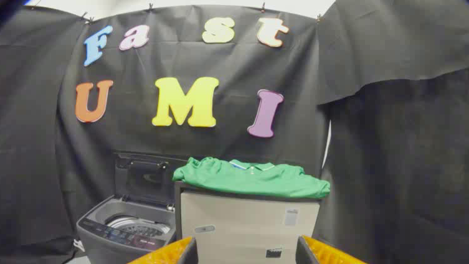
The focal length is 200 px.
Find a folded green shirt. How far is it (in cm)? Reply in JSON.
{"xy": [251, 178], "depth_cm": 56.2}
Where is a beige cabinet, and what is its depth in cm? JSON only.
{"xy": [246, 259], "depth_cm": 52.5}
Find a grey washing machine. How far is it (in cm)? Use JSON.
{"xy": [126, 234], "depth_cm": 53.3}
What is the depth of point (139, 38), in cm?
88.8
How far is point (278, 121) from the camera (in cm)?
110.0
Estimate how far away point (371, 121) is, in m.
0.679
